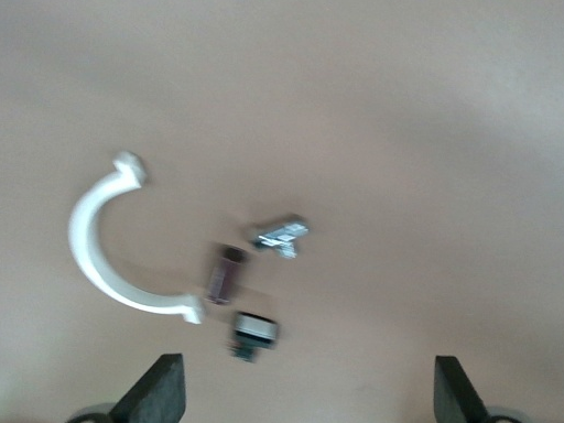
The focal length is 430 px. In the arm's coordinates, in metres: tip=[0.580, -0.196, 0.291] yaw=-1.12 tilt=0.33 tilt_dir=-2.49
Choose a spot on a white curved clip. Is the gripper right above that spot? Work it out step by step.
White curved clip: pixel (84, 238)
Where the gripper would land: (304, 162)
Gap right in the picture ≈ -0.232 m
Gap up in the picture ≈ -0.068 m
Picture right, in the arm's axes = (cos(yaw), sin(yaw)) = (cos(-1.12), sin(-1.12)) = (0.436, -0.900)
Picture up, in the arm's axes = (-sin(yaw), cos(yaw)) = (0.900, 0.436)
Move = gap right × picture right + gap up × picture up = -0.232 × (0.436, -0.900) + (-0.068) × (0.900, 0.436) = (-0.162, 0.179) m
Goal = tip + move = (0.580, -0.196) + (-0.162, 0.179) = (0.418, -0.017) m
Length of the move = √((-0.162)² + 0.179²) = 0.241 m
Lined up (within 0.02 m)? 0.241 ≥ 0.02, so no
